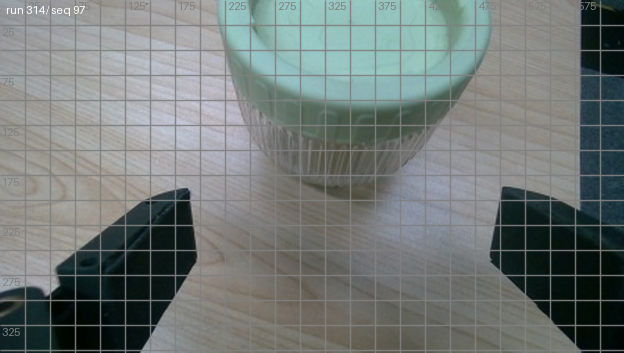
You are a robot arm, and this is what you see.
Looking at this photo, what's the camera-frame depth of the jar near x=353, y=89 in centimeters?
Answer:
7.7 centimetres
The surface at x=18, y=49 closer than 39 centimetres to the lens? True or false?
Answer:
true
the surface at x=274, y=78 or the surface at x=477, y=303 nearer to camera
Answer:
the surface at x=274, y=78
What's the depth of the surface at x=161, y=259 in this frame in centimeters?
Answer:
7.2 centimetres
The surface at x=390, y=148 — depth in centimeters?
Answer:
9.6 centimetres
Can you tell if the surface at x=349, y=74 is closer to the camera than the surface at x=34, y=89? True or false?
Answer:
true
